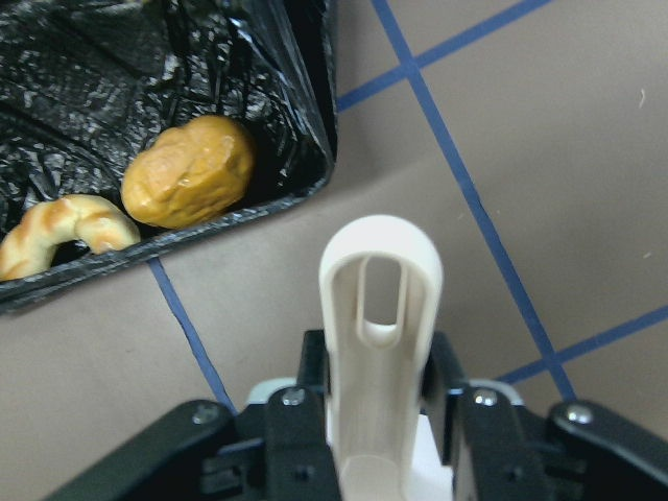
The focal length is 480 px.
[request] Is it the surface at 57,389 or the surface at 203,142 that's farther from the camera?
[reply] the surface at 57,389
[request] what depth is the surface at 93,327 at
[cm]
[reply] 39 cm
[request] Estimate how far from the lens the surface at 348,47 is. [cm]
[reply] 36 cm
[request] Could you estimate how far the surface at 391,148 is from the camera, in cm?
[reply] 35 cm
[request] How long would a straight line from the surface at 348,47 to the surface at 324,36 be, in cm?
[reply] 5 cm
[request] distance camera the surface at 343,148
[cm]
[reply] 36 cm
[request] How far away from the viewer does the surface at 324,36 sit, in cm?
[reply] 32 cm
